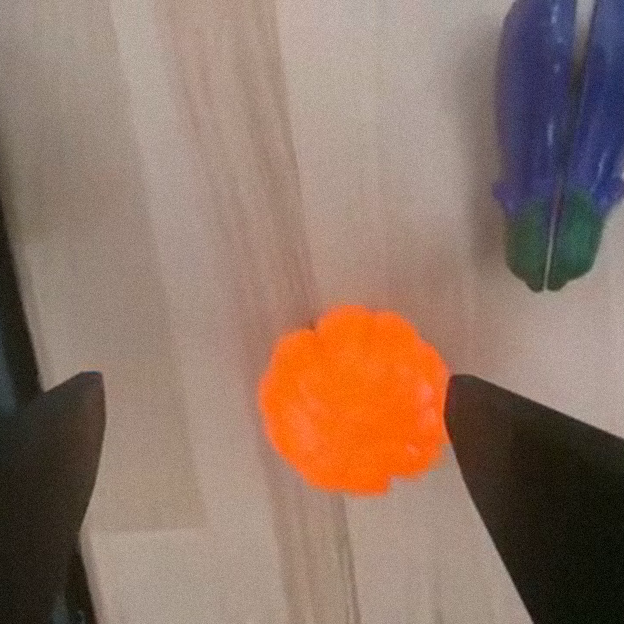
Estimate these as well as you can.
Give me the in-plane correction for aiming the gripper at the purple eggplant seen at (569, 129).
Right by 6.6 centimeters and up by 4.9 centimeters
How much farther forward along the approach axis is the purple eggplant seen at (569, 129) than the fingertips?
About 3.6 centimeters
